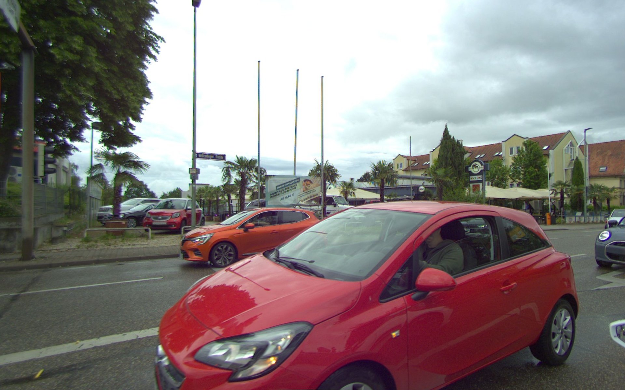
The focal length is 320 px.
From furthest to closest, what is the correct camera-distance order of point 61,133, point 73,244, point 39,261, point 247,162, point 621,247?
point 61,133, point 247,162, point 73,244, point 39,261, point 621,247

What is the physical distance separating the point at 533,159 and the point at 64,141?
57.3 metres

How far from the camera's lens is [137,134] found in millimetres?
15412

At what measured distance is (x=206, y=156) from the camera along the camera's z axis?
12214 millimetres

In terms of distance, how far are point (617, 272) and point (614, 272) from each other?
6 centimetres

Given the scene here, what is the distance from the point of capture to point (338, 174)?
55.2ft

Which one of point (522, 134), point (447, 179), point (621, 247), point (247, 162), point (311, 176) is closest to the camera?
point (621, 247)

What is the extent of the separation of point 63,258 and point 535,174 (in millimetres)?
57453

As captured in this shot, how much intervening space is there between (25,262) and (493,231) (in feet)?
33.6

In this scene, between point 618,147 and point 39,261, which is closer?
point 39,261

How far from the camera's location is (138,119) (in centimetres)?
1601

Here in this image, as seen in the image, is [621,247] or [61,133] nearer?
[621,247]

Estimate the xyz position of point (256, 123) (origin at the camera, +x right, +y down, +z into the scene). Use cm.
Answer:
(-259, -317, 1422)

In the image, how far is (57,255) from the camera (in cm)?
858

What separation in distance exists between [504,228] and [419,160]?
78172mm

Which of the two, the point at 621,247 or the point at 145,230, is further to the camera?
the point at 145,230

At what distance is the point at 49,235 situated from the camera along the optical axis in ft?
36.0

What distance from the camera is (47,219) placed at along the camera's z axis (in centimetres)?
1183

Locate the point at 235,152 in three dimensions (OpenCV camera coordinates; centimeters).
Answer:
(-364, -197, 1462)

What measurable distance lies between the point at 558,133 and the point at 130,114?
65.6m

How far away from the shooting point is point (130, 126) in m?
15.5

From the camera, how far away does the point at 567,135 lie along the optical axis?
56491 mm

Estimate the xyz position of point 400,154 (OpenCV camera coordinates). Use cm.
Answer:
(2114, -1017, 7955)
